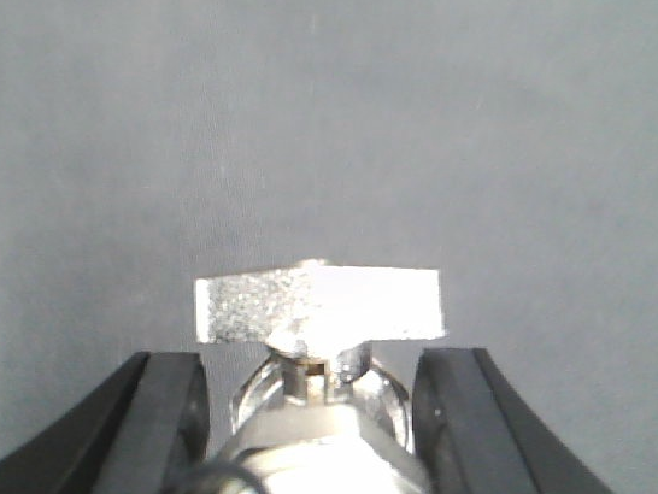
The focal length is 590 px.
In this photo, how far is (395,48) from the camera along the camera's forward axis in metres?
0.580

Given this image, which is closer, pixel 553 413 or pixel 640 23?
pixel 553 413

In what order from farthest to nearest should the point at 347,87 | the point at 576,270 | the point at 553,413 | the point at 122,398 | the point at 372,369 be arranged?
the point at 347,87, the point at 576,270, the point at 553,413, the point at 372,369, the point at 122,398

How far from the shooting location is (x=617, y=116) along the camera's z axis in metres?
0.550

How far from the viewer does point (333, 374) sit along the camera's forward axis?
4.36 inches

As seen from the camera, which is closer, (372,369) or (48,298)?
(372,369)

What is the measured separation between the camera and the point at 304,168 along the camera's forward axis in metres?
0.514

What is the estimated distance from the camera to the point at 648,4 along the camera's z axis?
61.8 cm

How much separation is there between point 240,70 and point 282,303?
49.1 centimetres

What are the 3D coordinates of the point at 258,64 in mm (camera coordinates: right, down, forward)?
(-68, -176, 566)

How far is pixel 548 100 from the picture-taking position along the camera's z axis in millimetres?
556

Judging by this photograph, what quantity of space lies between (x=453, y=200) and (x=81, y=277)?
30.7cm

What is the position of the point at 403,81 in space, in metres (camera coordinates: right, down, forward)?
(0.070, -0.157, 0.562)

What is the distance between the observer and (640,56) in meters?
0.585

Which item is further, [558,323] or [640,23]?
[640,23]

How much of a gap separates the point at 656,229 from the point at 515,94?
0.167m

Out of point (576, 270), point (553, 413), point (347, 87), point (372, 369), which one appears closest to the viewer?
point (372, 369)

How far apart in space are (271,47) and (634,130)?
0.341 m

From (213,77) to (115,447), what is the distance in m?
0.512

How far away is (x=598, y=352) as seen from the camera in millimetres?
448

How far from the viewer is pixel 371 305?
0.116 m

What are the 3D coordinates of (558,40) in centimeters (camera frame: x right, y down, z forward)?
(22.4, -20.3, 59.1)

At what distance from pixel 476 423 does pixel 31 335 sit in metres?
0.426
